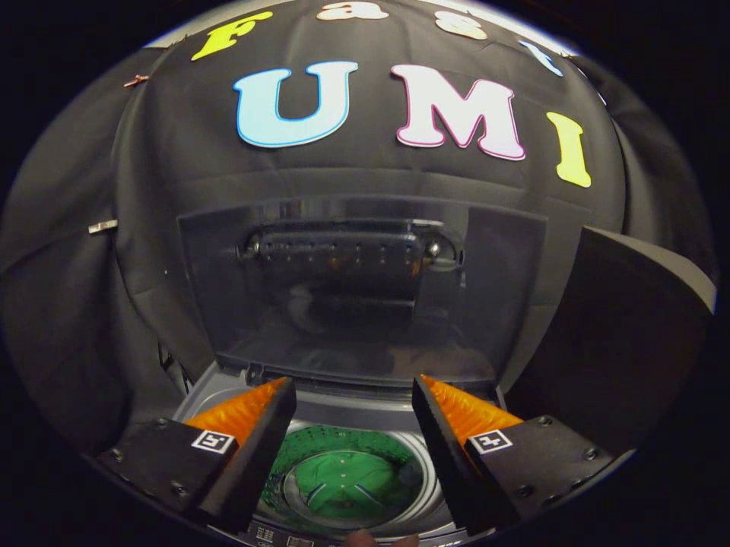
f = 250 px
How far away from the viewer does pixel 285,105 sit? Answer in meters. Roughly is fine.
0.46 m.
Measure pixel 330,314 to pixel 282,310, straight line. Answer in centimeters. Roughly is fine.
5 cm.
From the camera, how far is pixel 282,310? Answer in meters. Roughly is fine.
0.24 m.
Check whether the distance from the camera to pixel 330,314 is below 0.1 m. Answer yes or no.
No.
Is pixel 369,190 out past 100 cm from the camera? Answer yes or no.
No.
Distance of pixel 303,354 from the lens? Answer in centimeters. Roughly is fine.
27 cm.
